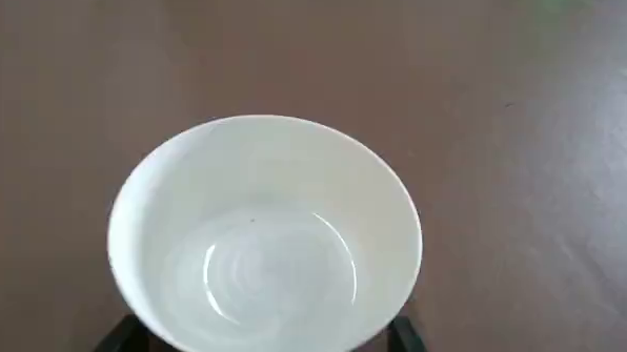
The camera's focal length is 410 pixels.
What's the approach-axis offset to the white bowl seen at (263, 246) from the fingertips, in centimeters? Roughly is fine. 3 cm.
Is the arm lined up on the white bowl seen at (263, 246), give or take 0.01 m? No.
